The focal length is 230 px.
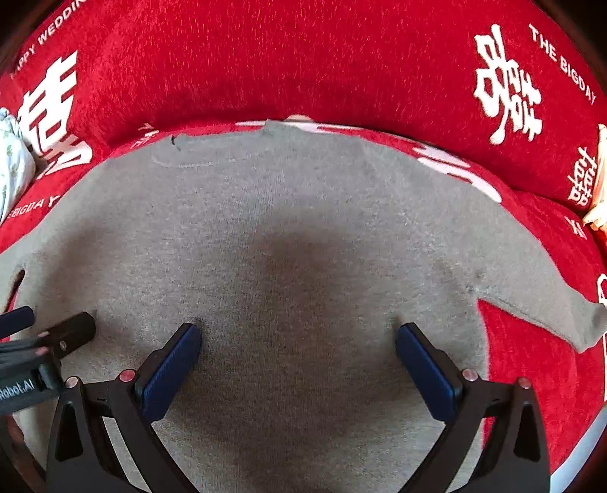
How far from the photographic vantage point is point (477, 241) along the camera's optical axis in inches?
5.89

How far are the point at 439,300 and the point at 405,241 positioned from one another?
0.156 ft

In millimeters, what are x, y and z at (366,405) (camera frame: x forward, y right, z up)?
(92, 33, -70)

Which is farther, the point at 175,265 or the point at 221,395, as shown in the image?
the point at 175,265

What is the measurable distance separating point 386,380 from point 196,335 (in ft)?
0.316

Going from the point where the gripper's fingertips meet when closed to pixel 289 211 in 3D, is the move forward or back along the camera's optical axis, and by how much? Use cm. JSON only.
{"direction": "forward", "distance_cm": 3.1}

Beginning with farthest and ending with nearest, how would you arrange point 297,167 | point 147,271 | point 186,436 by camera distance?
point 297,167, point 147,271, point 186,436

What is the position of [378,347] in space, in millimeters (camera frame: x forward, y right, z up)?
(109, 41, -45)

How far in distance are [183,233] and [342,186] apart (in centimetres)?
12.6

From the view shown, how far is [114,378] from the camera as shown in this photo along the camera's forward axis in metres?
0.090

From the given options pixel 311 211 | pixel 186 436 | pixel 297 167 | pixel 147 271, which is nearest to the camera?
pixel 186 436

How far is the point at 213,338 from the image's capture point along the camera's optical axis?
0.363 ft

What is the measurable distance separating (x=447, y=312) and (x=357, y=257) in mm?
66

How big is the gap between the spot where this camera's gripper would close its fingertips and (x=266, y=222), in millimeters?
70

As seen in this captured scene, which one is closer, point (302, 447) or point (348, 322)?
point (302, 447)

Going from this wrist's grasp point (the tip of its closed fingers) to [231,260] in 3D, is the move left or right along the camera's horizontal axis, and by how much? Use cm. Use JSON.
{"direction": "left", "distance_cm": 4.1}

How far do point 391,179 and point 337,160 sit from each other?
0.170ft

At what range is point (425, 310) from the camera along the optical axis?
119mm

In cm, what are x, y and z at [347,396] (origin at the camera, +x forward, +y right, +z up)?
(9.5, 2.4, -6.5)

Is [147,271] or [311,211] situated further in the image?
[311,211]

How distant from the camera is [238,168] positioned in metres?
0.192

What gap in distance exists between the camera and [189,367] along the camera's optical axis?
3.59 inches

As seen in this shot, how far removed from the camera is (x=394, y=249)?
14.3 centimetres

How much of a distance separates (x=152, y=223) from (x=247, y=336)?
0.389ft

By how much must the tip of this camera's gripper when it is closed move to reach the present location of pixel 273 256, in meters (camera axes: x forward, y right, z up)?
(0.010, -0.016, 0.038)

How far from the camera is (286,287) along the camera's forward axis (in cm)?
12.8

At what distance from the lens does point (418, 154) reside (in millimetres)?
243
